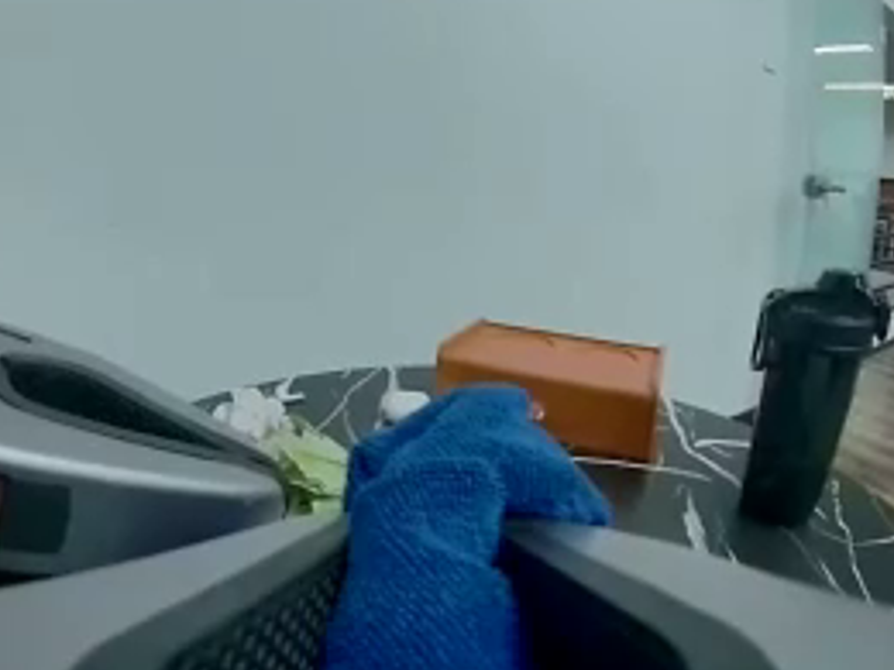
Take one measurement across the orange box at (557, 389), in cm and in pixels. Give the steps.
True span ≈ 23.9 cm
Opposite edges: (439, 371), (660, 406)
Apparent span = √((660 - 439)² + (406 - 371)²) = 224 px
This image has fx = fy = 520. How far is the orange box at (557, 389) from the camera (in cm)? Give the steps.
Distance from the camera = focal length × true span / apparent span = 520 × 23.9 / 224 = 55.5 cm
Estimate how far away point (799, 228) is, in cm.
179.3
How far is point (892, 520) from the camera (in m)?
0.35
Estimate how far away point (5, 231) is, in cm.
75.4
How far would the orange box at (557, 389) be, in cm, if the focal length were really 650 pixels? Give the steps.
Distance from the camera = focal length × true span / apparent span = 650 × 23.9 / 224 = 69.4 cm
